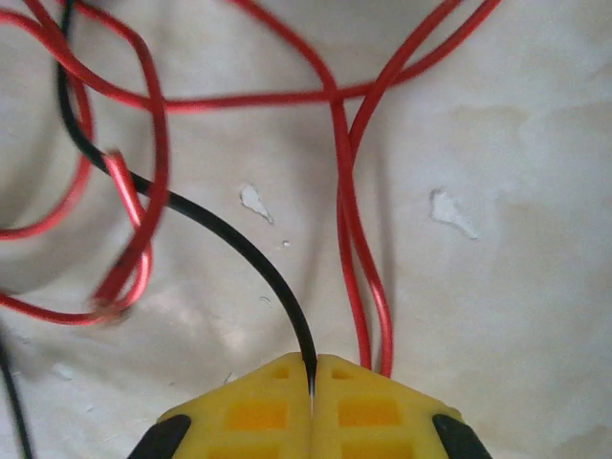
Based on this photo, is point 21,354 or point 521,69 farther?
point 21,354

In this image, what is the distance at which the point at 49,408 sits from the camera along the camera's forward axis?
11.8cm

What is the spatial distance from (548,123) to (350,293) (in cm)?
6.7

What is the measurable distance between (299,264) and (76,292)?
0.223 feet

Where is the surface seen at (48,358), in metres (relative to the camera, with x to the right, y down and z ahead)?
(-0.080, 0.039, 0.116)

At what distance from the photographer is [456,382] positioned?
0.345 ft

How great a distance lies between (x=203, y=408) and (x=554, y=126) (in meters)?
0.104

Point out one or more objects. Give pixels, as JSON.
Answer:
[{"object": "red cables", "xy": [341, 172]}, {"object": "black cable", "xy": [301, 337]}]

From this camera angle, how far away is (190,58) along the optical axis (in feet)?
0.331

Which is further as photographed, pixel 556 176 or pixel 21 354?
pixel 21 354

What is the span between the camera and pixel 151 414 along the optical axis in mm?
115

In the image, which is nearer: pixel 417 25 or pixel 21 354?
pixel 417 25

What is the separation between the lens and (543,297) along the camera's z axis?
10.0 cm

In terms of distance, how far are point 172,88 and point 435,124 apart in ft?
0.234

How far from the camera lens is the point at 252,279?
0.107m

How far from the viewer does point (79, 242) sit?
4.34 inches

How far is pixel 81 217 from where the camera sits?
10.9 cm

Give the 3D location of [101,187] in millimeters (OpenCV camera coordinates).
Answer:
(-59, -13, 108)
